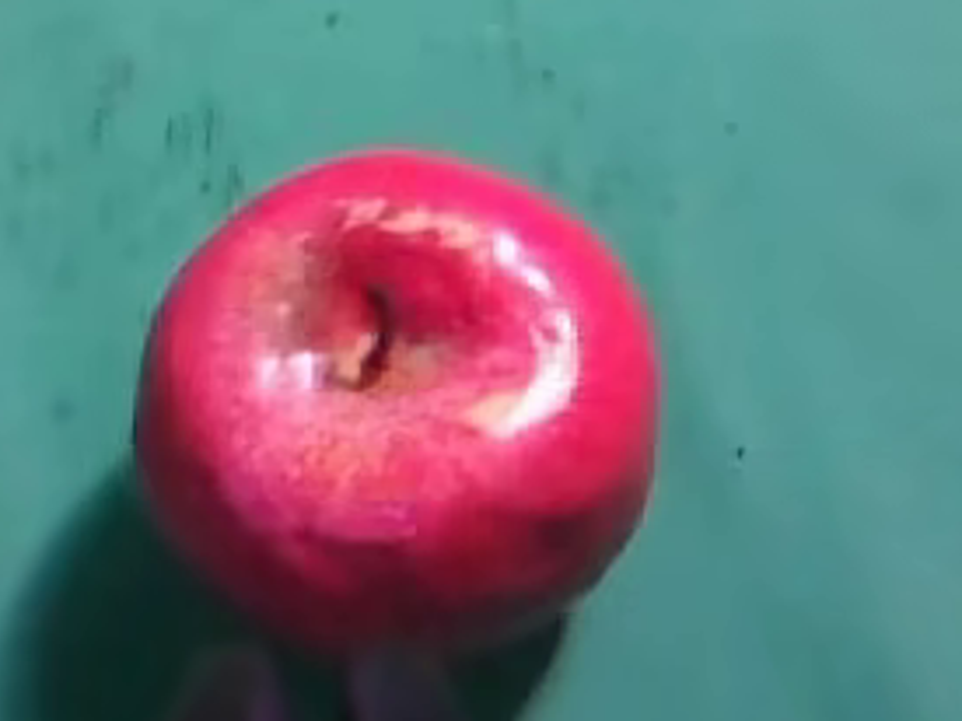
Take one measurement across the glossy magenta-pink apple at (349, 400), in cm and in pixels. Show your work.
Physical size ≈ 7.2 cm
Opposite edges: (141, 400), (659, 400)
Apparent size = 659 - 141 = 518 px
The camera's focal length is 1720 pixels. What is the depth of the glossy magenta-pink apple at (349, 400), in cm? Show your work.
Distance from the camera = focal length × physical size / apparent size = 1720 × 7.2 / 518 = 23.9 cm
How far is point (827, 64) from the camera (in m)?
0.319
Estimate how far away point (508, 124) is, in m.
0.321
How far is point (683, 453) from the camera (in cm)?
29.3
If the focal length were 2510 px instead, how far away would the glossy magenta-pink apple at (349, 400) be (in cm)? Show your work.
Distance from the camera = focal length × physical size / apparent size = 2510 × 7.2 / 518 = 34.9 cm
